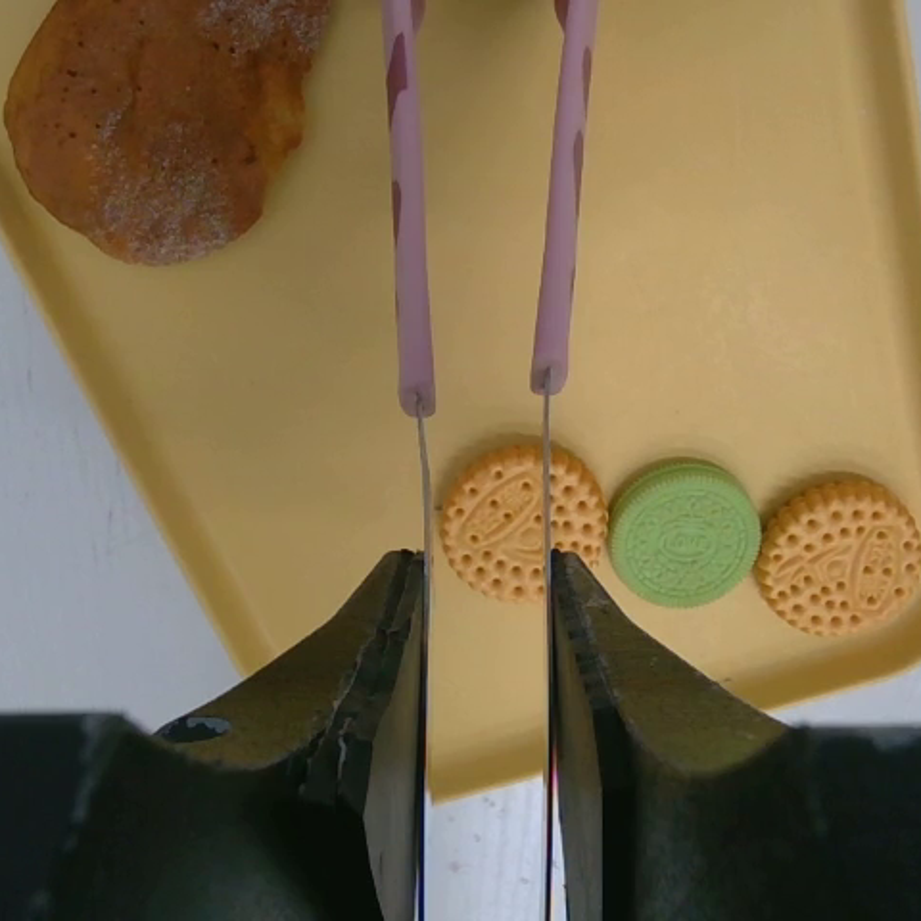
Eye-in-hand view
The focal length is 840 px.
**Does forward motion of 0.2 metres put the gripper's fingertips on the far side of the point level with the yellow tray @ (x=762, y=354)?**
Yes.

**From what you can see on screen, is the green macaron @ (x=684, y=532) up or down from the yellow tray @ (x=762, y=354)?**
Down.

**right or left: gripper position relative to the yellow tray @ (x=762, y=354) in the photo?**
Left.

**Along the horizontal axis, is the green macaron @ (x=684, y=532) to the left of the gripper?**
No.

